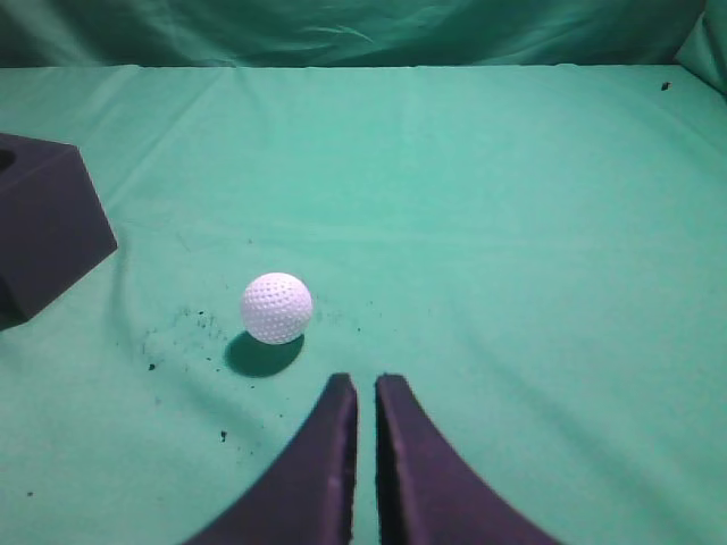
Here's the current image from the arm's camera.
Is the groove at (7, 162) farther from the camera than the ball at (278, 308), or is it the other way around?
groove
Distance of the cube at (46, 233) from the lens? Answer in inches. No need to be exact.
13
Measure the straight-line distance from the ball at (278, 308) to the cube at (46, 233). Answer in inches. No need to be exact.
6
Across, is the ball at (278, 308) bigger than 0.8 inches?
Yes.
